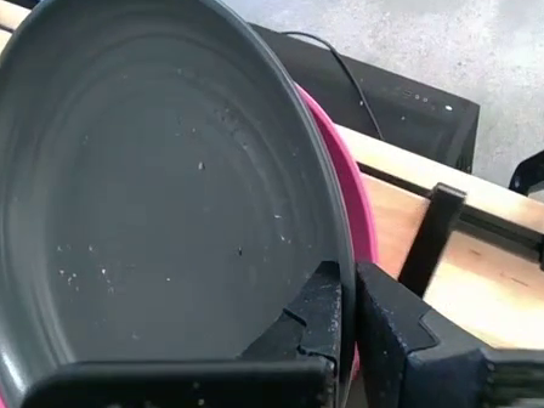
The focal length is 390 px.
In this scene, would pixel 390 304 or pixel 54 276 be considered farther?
pixel 54 276

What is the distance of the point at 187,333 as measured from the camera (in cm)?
15.0

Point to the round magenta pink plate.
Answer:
(352, 198)

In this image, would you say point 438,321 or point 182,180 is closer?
point 438,321

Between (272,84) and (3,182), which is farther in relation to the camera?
(3,182)

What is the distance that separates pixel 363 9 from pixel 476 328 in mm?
1126

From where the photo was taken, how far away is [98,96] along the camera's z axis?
0.524ft

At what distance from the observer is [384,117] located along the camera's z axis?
658mm

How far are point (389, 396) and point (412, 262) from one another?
7.2 cm

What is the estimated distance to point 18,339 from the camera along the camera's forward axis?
0.179m

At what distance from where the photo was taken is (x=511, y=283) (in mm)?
278

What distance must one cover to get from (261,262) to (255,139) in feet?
0.134

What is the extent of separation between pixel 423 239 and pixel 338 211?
51 mm

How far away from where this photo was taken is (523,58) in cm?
103.2

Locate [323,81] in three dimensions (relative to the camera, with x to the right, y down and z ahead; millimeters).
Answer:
(93, -216, 696)

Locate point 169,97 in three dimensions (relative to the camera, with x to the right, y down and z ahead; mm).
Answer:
(-36, -38, 144)

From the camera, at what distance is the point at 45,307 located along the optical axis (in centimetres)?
18.2

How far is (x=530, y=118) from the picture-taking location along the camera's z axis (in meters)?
1.008
